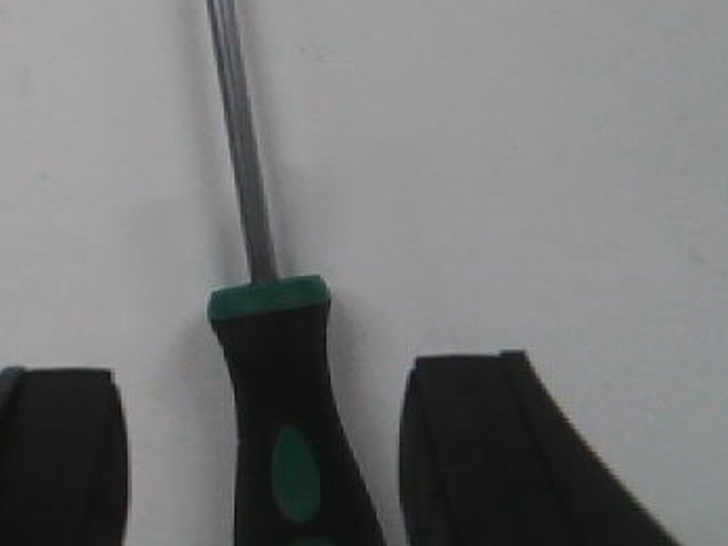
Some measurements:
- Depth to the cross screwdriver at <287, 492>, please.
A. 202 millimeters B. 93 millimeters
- A
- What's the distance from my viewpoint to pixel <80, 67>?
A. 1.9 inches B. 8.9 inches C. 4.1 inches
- B
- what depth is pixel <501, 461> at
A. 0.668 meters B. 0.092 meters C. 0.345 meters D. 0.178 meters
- B
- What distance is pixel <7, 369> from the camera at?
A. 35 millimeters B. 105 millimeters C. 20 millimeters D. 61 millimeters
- B
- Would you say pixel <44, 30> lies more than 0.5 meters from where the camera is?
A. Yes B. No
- B
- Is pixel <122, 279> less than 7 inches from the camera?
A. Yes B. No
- B
